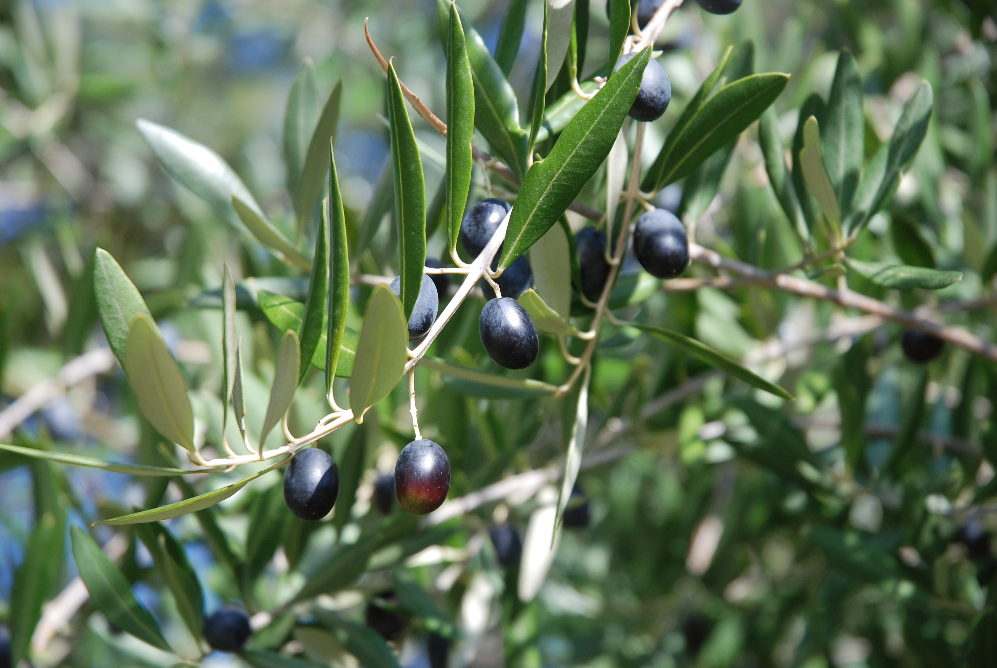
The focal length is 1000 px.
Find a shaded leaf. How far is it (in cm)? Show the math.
Location: (406, 195)
Edges: (392, 65), (410, 315)
Span in pixels = sqrt((410 - 392)**2 + (315 - 65)**2) = 251 px
Physical span ~ 6.1 cm
Distance from the camera = focal length * physical span / span in pixels = 1000 * 6.1 / 251 = 24.3 cm
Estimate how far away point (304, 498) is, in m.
0.25
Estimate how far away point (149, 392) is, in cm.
24.2
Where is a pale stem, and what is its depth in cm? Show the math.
Location: (414, 403)
Edges: (412, 368), (417, 439)
Span in pixels = sqrt((417 - 412)**2 + (439 - 368)**2) = 71 px
Physical span ~ 1.7 cm
Distance from the camera = focal length * physical span / span in pixels = 1000 * 1.7 / 71 = 23.9 cm
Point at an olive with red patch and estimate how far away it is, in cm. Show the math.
Location: (422, 476)
Edges: (418, 514), (425, 438)
Span in pixels = sqrt((425 - 418)**2 + (514 - 438)**2) = 76 px
Physical span ~ 1.8 cm
Distance from the camera = focal length * physical span / span in pixels = 1000 * 1.8 / 76 = 23.7 cm
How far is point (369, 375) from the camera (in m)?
0.23
